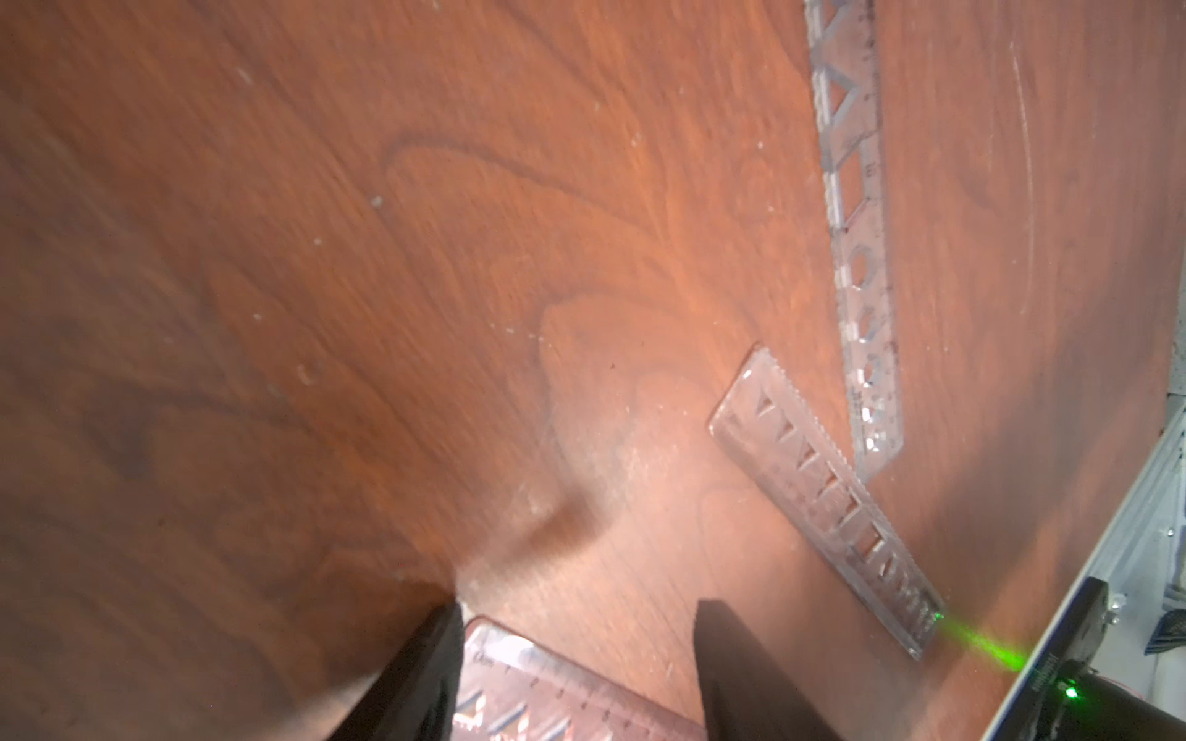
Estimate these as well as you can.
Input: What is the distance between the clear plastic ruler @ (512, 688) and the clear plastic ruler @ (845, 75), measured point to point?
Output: 184 millimetres
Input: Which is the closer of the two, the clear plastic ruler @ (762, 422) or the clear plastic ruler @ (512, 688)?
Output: the clear plastic ruler @ (512, 688)
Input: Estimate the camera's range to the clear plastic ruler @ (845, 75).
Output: 121 millimetres
